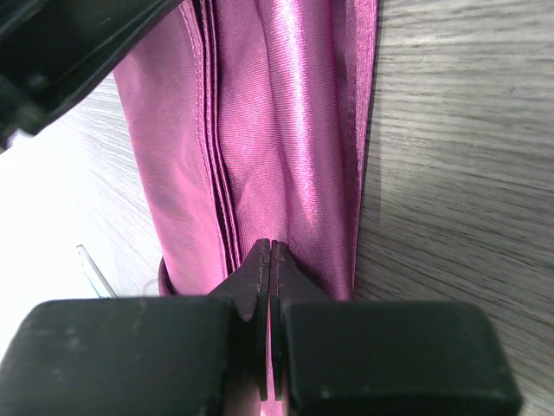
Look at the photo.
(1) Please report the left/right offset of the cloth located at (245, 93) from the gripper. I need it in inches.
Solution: 0.4 in left
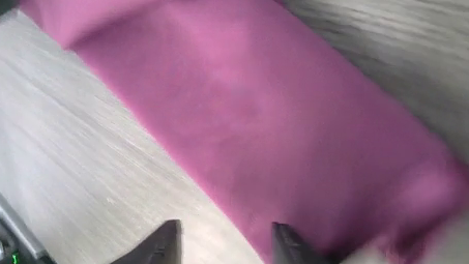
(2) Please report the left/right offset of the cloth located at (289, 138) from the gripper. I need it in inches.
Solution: 0.9 in right
